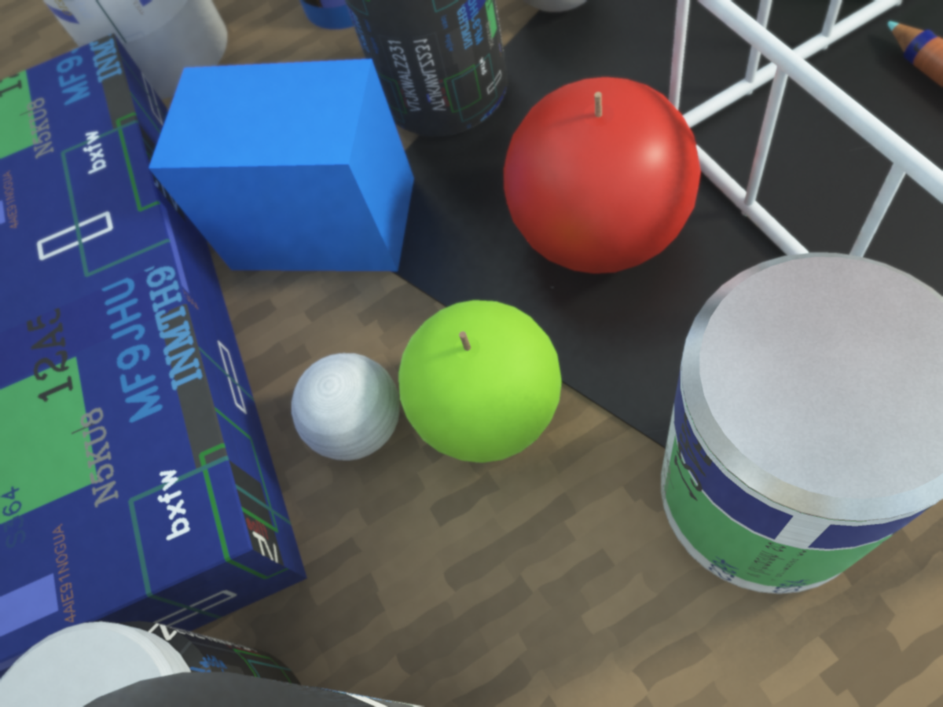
[INFO] the can at (805, 419) or pixel (848, 584) in front: can at (805, 419)
[INFO] sensor-to-ball at (345, 406) distance (millimetres): 292
[INFO] the block at (288, 165) depth (from camera) (millimetres): 299
[INFO] est. distance the can at (805, 419) to the ball at (345, 406) (millimetres): 164
[INFO] lens-to-pixel (123, 452) distance (millimetres): 283
